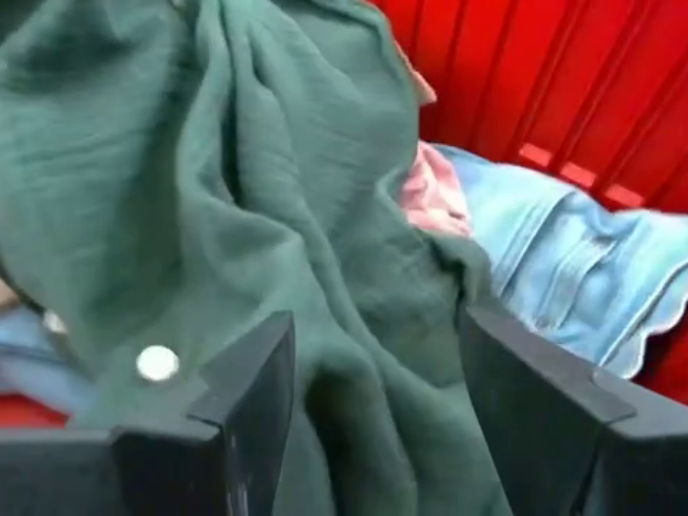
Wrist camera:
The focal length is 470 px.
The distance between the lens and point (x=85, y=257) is 6.4 in.
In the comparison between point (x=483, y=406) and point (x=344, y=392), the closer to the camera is point (x=483, y=406).
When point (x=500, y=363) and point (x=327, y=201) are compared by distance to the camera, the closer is point (x=500, y=363).
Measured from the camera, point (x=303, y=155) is 7.9 in away.
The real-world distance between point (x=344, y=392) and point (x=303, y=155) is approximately 4.5 in.
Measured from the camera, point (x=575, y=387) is 2.8 in away.
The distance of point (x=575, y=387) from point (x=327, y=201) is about 5.5 in.
